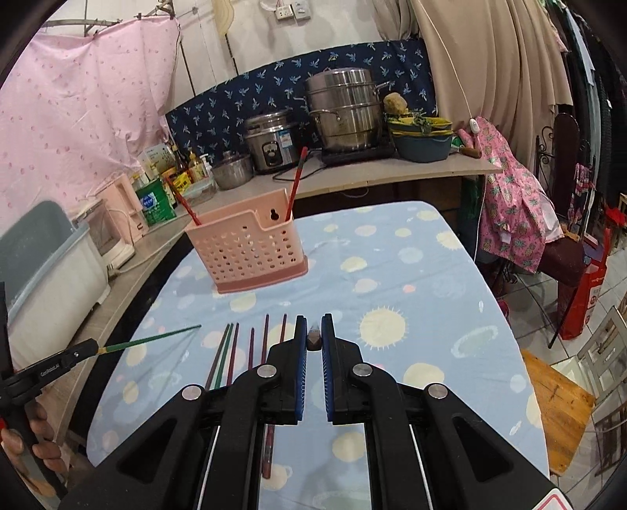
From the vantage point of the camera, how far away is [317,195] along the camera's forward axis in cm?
73.0

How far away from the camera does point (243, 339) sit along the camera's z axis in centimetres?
34.4

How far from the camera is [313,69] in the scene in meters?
0.89

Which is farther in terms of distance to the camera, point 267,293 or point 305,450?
point 267,293

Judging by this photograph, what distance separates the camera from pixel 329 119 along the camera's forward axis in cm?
75.4

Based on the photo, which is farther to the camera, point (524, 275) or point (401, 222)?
point (524, 275)

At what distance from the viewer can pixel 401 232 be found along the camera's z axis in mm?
470

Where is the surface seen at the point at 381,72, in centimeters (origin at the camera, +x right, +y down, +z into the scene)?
(32.5, -93.5, 88.6)

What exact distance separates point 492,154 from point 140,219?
1372 mm

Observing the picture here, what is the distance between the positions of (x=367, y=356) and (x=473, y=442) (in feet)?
0.81

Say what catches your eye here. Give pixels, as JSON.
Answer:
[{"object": "brown chopstick", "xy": [314, 338]}]

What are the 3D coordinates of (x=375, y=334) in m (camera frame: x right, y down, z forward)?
(0.078, 0.092, 0.298)

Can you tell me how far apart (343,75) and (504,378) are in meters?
0.90

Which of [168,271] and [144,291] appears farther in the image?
[168,271]

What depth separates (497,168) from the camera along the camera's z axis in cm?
60.4

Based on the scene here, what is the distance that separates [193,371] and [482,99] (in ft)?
4.73

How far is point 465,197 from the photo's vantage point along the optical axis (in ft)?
2.59

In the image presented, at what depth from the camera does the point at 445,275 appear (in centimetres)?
34.4
